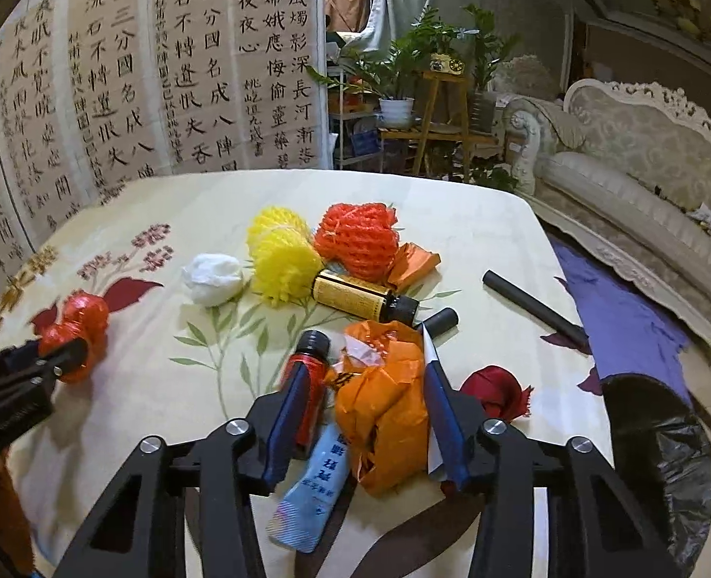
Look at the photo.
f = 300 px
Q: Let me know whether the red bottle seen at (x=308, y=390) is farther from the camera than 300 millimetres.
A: no
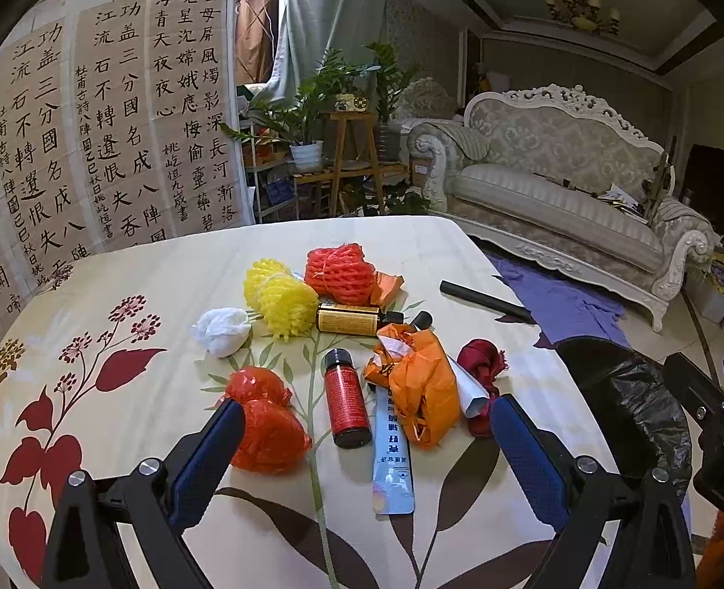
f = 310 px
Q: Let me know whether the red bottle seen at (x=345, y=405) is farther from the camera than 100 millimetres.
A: yes
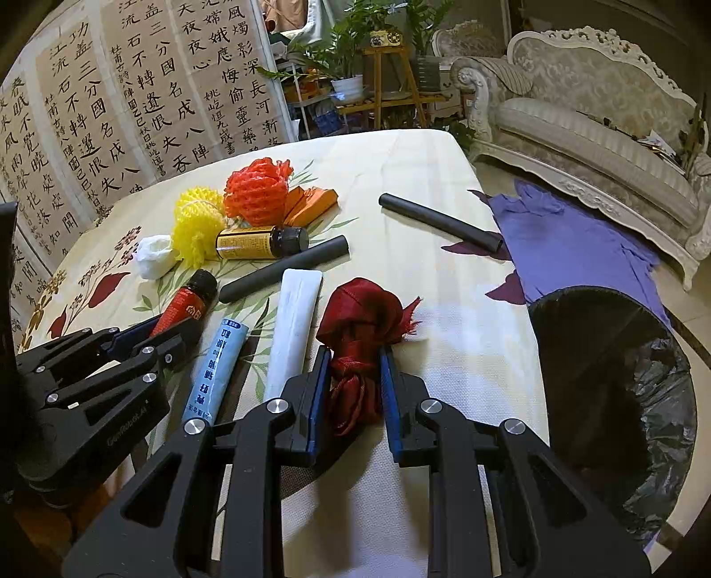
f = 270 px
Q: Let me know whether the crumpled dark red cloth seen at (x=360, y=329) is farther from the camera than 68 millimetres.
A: yes
